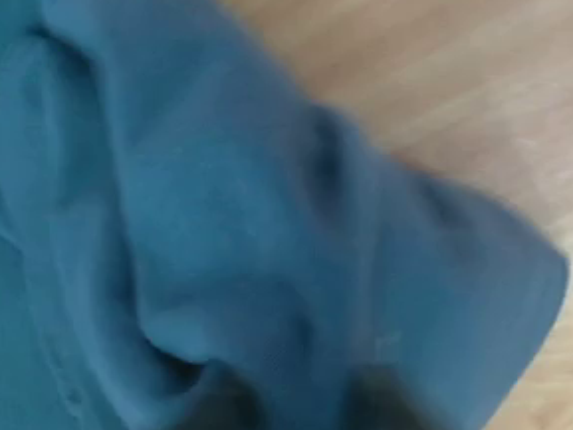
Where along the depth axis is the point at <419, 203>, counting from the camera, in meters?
I'd say 0.230 meters.

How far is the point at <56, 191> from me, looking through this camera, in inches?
Estimated at 8.9 inches.

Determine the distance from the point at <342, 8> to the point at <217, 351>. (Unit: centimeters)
15.3 centimeters or so.

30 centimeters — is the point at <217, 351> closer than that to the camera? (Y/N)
Y

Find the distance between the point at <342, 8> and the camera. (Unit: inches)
Somewhere near 10.3 inches.

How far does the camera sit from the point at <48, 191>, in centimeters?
I'd estimate 23.3 centimeters.

